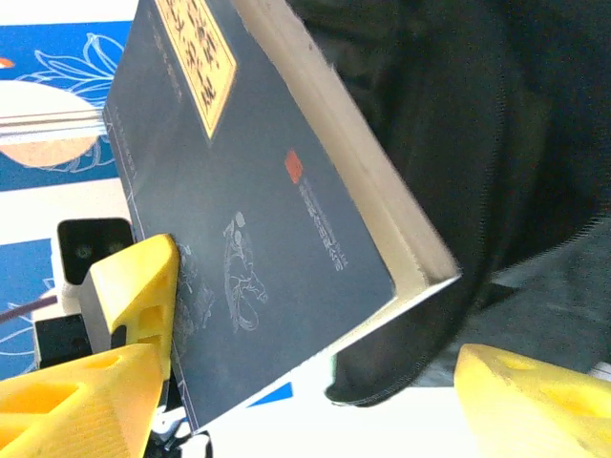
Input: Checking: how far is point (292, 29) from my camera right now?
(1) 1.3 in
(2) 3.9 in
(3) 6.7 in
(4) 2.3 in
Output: (2) 3.9 in
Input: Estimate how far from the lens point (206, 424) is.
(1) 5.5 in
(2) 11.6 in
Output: (1) 5.5 in
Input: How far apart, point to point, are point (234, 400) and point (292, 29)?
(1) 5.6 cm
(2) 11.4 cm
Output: (2) 11.4 cm
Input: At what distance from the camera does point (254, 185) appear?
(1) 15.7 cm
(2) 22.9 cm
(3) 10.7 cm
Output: (3) 10.7 cm
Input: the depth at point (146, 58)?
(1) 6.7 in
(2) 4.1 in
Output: (1) 6.7 in
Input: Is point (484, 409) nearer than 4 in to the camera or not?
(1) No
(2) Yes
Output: (2) Yes
